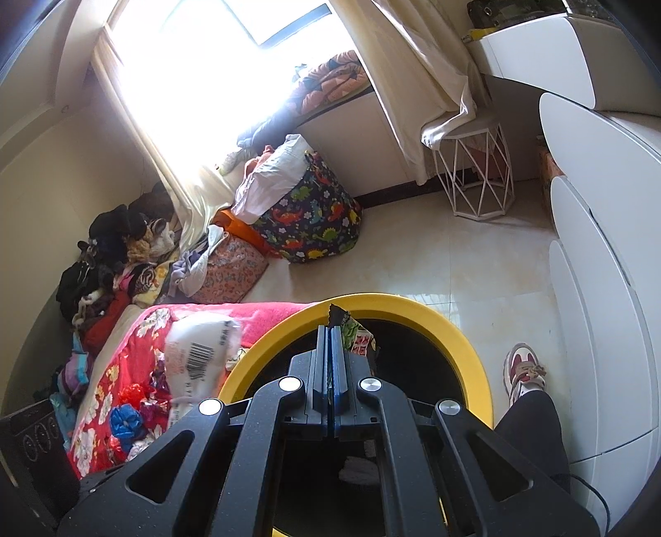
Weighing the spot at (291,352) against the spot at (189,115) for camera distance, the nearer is the spot at (291,352).
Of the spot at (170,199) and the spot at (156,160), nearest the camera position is the spot at (156,160).
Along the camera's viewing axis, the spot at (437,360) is 20 cm out.
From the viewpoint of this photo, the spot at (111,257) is 133 cm away.
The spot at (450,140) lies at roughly 84 cm from the camera.
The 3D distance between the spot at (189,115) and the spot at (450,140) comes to 194 cm.
